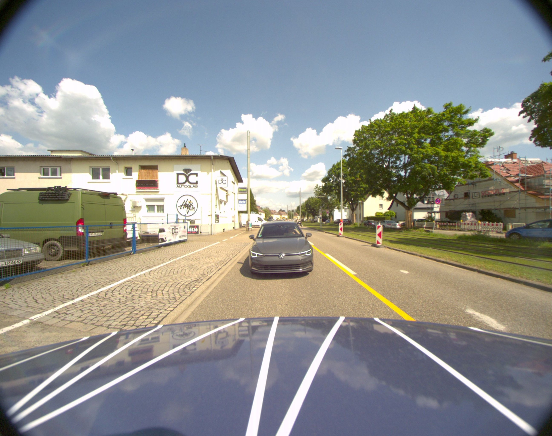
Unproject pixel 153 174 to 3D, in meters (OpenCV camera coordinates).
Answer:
(-11.26, -4.18, 17.59)

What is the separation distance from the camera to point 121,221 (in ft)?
27.6

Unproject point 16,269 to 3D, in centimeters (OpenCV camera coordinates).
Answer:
(-648, 122, 482)

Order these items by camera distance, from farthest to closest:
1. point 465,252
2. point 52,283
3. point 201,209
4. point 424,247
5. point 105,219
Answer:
point 201,209 > point 424,247 > point 465,252 > point 105,219 > point 52,283

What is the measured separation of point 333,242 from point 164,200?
15.4m

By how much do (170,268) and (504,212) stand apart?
3784 cm

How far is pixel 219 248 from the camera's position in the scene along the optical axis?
10.7 metres

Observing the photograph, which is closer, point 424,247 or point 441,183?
point 424,247

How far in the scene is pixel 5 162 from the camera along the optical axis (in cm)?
1793

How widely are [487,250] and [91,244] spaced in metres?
17.3

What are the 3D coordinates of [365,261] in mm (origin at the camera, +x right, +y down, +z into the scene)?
(3342, 1569, 7311)

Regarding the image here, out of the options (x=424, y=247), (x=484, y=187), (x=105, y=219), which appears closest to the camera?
(x=105, y=219)

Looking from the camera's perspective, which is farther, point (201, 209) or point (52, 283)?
point (201, 209)

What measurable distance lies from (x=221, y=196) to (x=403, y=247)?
52.8 feet

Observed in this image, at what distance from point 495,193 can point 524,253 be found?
2336 cm

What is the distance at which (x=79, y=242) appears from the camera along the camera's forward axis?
21.8 ft

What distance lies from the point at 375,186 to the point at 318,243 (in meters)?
17.3

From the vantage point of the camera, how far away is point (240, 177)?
1095 inches

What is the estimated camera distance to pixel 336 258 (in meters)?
7.68

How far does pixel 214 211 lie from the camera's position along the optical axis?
17.9 m

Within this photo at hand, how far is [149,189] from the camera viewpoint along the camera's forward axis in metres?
17.8

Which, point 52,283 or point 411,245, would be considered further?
point 411,245

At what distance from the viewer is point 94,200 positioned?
7.30 meters
